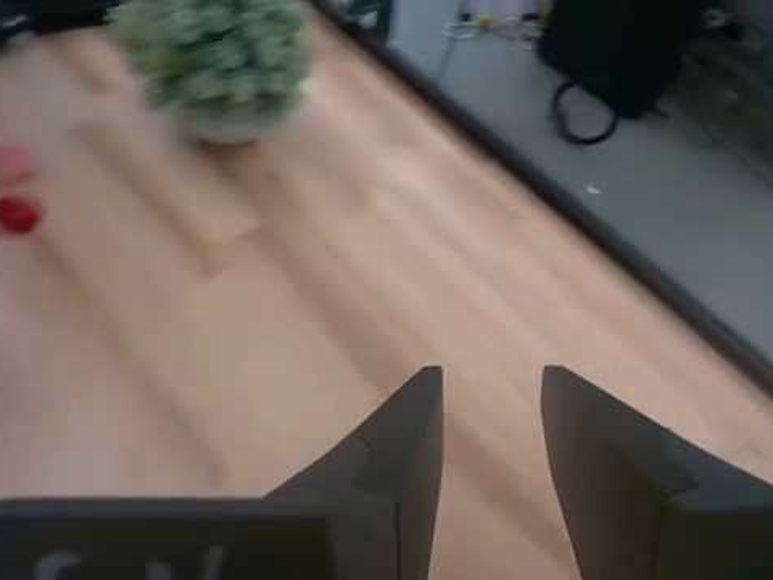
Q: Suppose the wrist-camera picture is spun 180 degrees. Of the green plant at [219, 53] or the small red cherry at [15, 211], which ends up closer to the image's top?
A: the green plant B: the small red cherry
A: B
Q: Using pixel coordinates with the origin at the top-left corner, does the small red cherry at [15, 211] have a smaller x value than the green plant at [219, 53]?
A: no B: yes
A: B
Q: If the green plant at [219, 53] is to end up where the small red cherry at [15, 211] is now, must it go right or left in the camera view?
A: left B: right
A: A
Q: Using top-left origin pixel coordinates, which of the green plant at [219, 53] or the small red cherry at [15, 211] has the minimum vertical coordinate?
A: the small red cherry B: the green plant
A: B
